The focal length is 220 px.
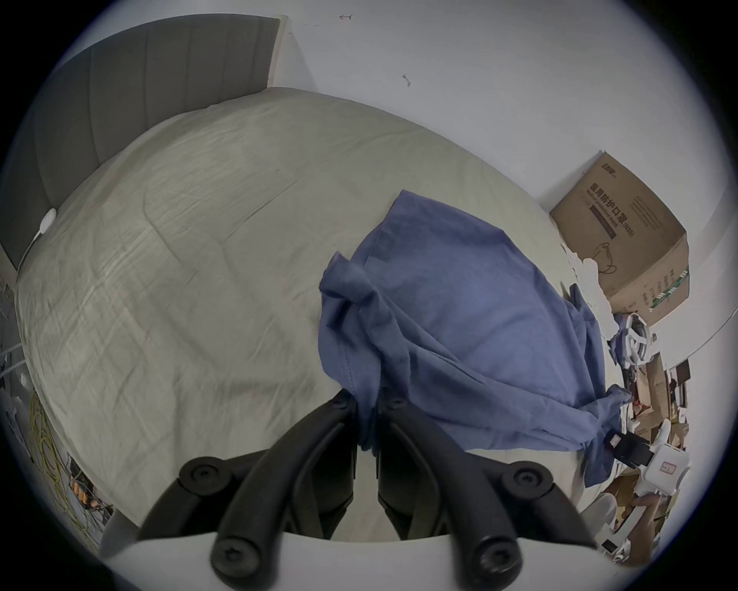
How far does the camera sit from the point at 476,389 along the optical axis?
0.571 ft

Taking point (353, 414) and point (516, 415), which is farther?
point (516, 415)

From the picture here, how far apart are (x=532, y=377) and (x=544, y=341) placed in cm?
7.8

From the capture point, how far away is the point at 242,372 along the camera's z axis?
137 millimetres

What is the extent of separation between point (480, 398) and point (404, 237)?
198 mm

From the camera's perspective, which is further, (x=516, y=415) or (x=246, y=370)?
(x=516, y=415)

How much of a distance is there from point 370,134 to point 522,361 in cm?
57.1

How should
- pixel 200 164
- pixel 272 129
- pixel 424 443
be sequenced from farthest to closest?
pixel 272 129 → pixel 200 164 → pixel 424 443

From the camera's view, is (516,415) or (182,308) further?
(516,415)

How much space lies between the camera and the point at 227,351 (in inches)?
5.50

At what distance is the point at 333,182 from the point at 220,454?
33.0 cm

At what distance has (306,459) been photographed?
0.178 ft

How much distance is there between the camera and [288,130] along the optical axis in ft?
1.14

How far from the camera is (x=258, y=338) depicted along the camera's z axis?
154 millimetres

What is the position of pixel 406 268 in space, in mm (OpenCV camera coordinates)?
(41, -31, 234)

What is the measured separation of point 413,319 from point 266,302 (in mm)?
132

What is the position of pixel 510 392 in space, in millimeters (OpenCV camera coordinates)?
(152, 104, 189)

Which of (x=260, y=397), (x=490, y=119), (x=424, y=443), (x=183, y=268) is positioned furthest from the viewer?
(x=490, y=119)

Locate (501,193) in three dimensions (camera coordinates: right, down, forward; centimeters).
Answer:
(41.7, -32.4, 55.7)

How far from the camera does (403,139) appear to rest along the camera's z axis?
1.633 ft

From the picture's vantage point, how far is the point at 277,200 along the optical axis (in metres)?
0.23

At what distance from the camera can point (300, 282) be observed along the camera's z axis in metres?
0.19

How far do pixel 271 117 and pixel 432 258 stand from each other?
516 mm
